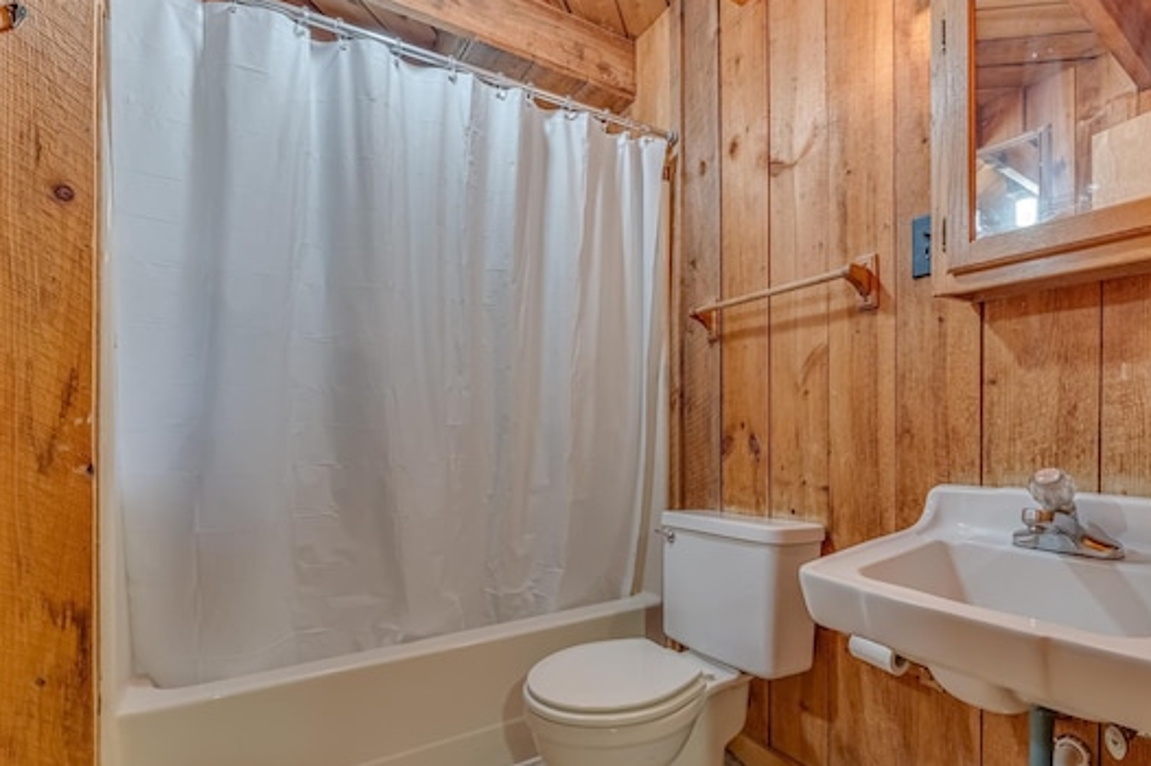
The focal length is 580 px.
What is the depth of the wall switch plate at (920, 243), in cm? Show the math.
Endpoints: (920, 215), (920, 279)
True size ≈ 13.2 cm
Apparent size = 279 - 215 = 64 px
Depth = focal length × true size / apparent size = 580 × 13.2 / 64 = 119.6 cm
